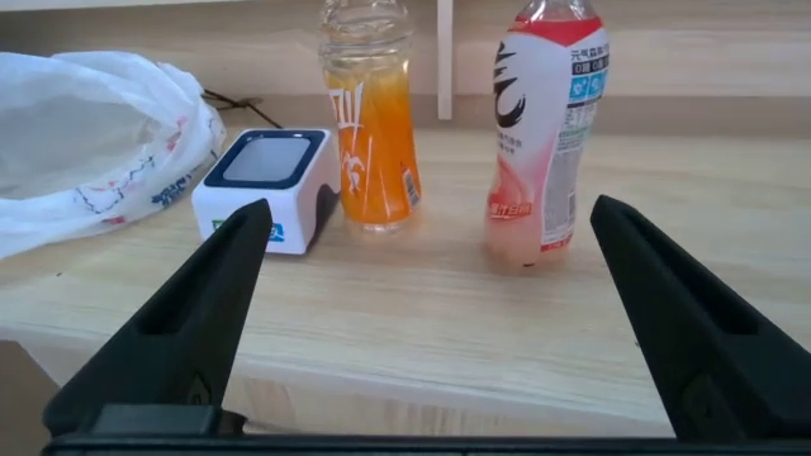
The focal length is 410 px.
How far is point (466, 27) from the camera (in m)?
0.565
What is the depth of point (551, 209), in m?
0.278
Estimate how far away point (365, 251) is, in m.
0.357
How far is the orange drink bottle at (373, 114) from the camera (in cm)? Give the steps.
Physical size ≈ 5.5 cm
Endpoints: (336, 117), (410, 113)
Size in pixels = √((410 − 336)² + (117 − 113)²) = 74 px
Depth = focal length × physical size / size in pixels = 410 × 5.5 / 74 = 30.5 cm
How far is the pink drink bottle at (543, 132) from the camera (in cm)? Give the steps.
Physical size ≈ 5.5 cm
Endpoints: (496, 130), (588, 135)
Size in pixels = √((588 − 496)² + (135 − 130)²) = 92 px
Depth = focal length × physical size / size in pixels = 410 × 5.5 / 92 = 24.5 cm
